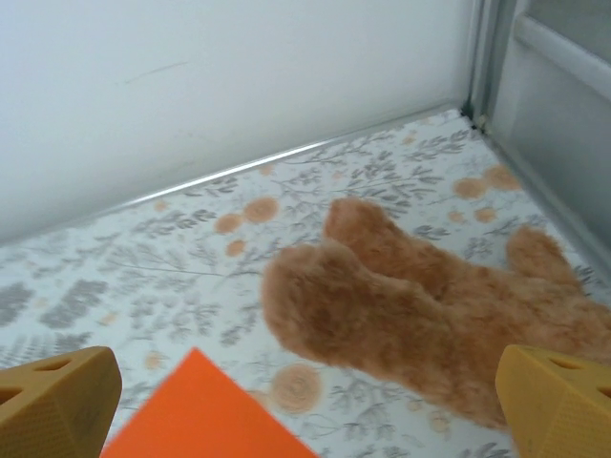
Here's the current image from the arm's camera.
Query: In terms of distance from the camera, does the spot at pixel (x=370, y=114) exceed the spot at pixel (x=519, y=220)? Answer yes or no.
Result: Yes.
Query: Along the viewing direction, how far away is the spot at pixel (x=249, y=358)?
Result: 12.6 inches.
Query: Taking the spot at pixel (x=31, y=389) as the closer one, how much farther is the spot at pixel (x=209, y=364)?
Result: 9.9 inches.
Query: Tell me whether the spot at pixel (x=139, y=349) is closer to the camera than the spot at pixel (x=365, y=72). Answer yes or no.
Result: Yes.
